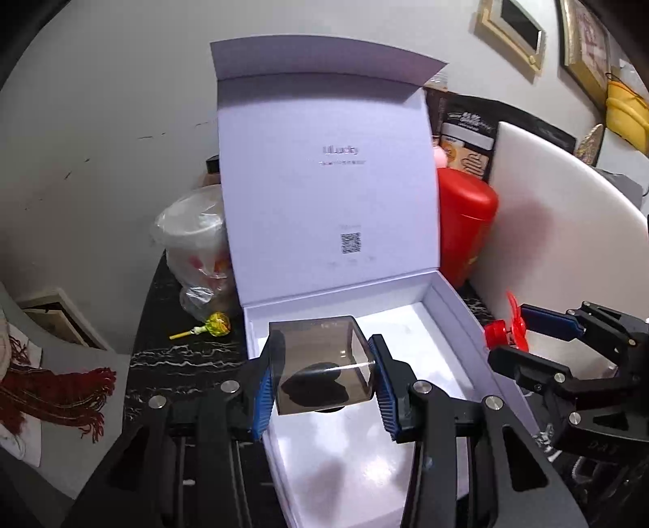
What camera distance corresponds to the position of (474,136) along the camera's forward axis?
0.913 feet

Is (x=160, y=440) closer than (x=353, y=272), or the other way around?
(x=160, y=440)

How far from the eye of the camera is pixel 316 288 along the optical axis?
9.52 inches

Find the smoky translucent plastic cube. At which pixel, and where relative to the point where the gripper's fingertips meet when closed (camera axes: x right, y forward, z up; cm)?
(320,367), offset (-0.1, -3.7, -0.2)

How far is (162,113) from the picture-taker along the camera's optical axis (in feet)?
0.88

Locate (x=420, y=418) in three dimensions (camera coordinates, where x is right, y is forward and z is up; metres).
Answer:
(0.031, 0.067, -0.047)

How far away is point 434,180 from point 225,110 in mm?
229

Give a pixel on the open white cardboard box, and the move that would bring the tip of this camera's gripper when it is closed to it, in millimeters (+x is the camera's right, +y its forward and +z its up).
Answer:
(458,308), offset (150, 115, -3)

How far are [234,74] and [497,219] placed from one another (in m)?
0.35

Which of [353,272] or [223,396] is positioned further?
[353,272]

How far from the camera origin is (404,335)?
275 millimetres

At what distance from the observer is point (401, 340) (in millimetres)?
270

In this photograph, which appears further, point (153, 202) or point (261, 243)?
point (153, 202)

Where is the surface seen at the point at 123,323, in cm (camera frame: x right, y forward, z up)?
(-56.8, 52.7, -13.7)

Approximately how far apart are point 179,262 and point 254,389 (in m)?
0.20

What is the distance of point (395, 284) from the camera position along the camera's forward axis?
269mm

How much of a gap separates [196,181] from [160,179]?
0.07 m

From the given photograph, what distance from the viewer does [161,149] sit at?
305 mm

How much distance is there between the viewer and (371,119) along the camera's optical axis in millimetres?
212
